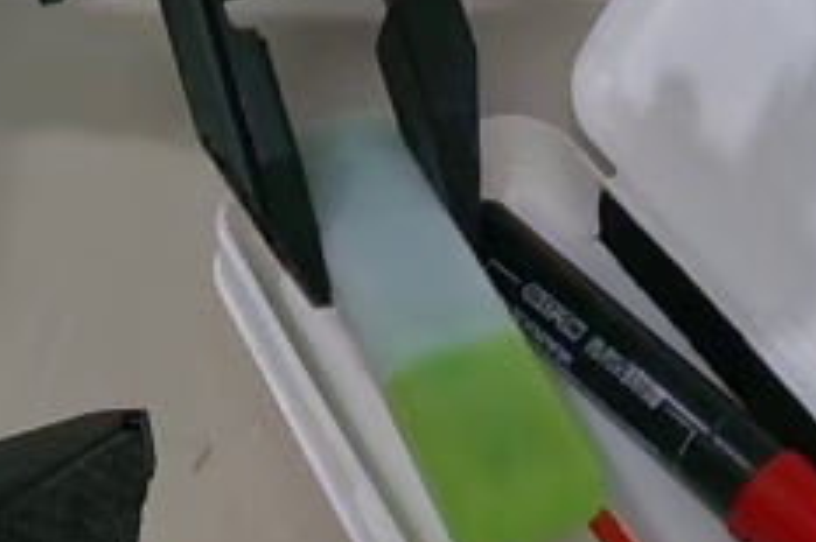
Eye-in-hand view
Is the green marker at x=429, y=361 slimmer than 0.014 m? Nope
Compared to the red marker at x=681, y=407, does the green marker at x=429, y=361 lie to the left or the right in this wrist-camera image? Left
